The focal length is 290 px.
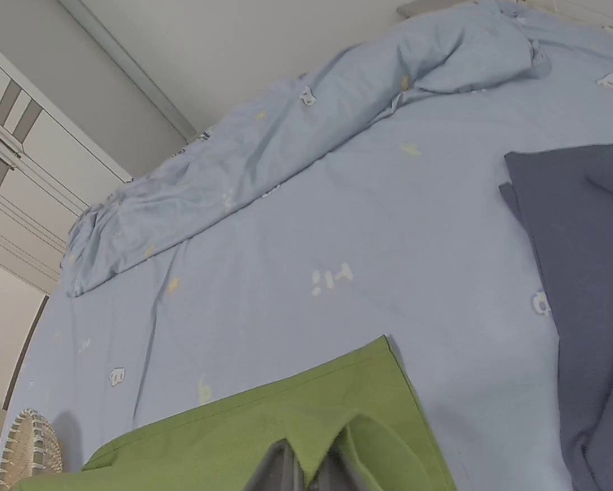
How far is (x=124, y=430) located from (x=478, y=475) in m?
0.44

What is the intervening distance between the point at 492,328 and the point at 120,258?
76.3 cm

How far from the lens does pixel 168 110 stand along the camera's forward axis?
140.7 centimetres

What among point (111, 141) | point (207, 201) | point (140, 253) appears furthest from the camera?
point (111, 141)

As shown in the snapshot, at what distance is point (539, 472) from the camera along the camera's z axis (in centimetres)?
12.8

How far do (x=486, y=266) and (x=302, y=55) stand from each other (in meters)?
1.37

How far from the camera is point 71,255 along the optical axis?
0.85 meters

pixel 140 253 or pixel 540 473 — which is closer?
pixel 540 473

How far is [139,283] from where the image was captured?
55.7 cm

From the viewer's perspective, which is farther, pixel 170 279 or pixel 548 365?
pixel 170 279

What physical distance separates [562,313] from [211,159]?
63.8cm

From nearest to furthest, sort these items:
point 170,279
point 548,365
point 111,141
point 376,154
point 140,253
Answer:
point 548,365 < point 376,154 < point 170,279 < point 140,253 < point 111,141

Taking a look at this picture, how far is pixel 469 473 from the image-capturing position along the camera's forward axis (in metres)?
0.15

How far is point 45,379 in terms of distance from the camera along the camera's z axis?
0.57m

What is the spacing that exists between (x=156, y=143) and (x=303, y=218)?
123.6 cm

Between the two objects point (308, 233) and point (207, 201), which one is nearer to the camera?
point (308, 233)

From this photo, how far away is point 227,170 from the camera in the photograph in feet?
1.78

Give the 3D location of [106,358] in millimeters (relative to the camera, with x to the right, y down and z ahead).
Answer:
(-389, 204, 459)

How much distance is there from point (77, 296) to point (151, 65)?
3.766ft

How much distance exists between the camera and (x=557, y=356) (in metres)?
0.17

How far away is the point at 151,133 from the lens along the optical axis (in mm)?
1290

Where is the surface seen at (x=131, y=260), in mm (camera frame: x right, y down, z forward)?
(-421, 25, 635)

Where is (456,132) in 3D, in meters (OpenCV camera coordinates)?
(0.215, -0.168, 0.387)
